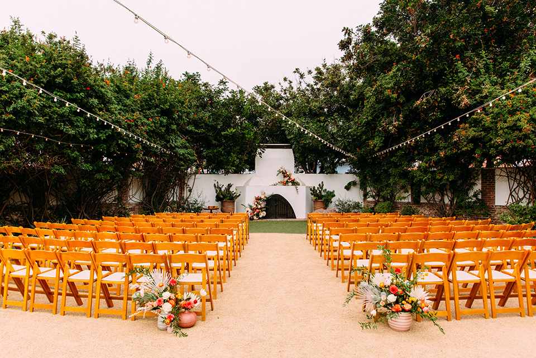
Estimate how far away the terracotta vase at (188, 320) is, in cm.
303.1
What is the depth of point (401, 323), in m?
2.936
